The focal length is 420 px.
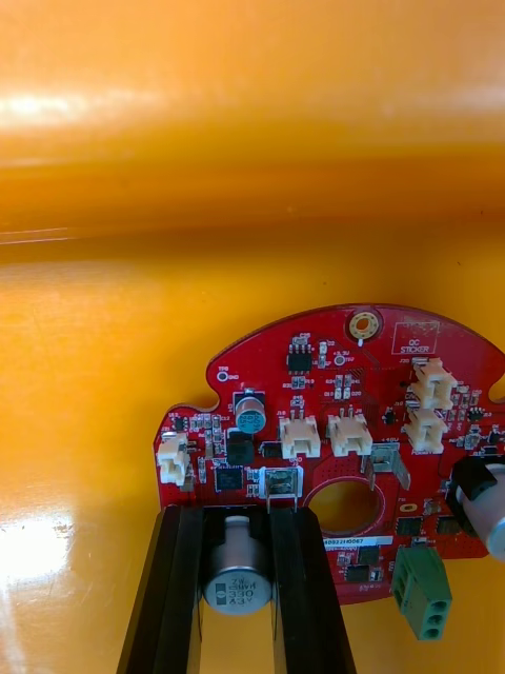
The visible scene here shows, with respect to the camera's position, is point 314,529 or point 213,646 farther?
point 213,646

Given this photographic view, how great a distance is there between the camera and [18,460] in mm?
104

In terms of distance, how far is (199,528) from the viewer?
94 millimetres

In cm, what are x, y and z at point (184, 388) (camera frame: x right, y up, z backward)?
(-1.4, -1.5, -10.3)

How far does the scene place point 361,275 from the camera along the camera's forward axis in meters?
0.099

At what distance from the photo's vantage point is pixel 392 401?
0.323ft

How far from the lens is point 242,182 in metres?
0.091

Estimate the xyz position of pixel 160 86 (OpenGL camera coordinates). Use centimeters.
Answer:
(-1.7, 5.0, -8.5)

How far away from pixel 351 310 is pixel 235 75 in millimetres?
55

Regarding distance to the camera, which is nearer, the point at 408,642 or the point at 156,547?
the point at 156,547

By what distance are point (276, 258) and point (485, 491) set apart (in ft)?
0.255

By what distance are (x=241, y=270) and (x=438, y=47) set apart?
6.3 centimetres

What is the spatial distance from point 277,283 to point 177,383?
3.5 cm

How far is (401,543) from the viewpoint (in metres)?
0.115

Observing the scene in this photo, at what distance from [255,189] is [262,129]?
0.041 ft

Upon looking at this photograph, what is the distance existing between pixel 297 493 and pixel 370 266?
0.059m

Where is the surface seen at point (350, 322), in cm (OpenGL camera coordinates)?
(2.4, 0.1, -9.2)

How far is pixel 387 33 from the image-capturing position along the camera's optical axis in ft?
0.281

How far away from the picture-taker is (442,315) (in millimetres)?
103

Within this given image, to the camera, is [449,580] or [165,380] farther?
[449,580]

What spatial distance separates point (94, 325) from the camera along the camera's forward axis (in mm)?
97
